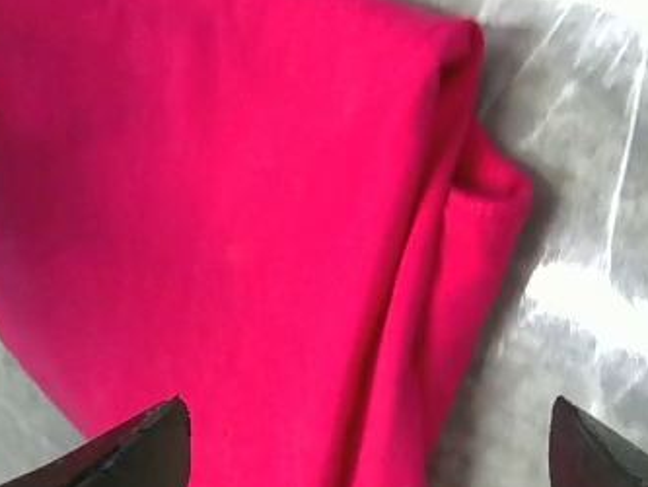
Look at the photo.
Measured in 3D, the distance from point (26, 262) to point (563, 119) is 9.7 in.
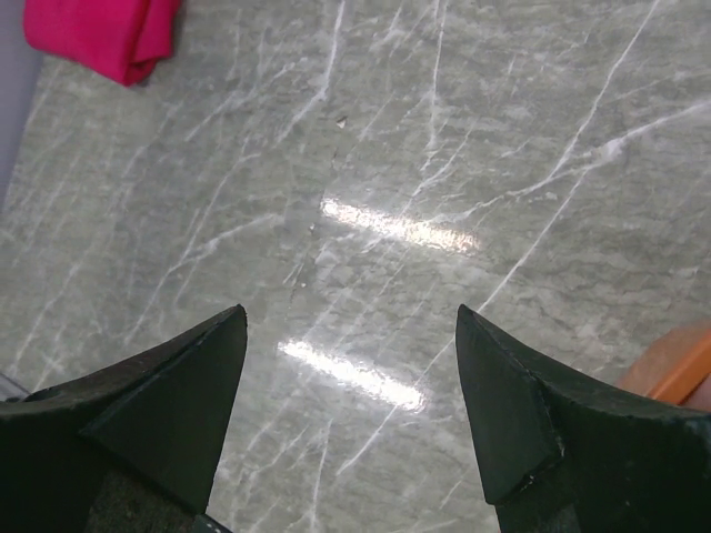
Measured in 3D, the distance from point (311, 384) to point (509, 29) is 14.1 in.
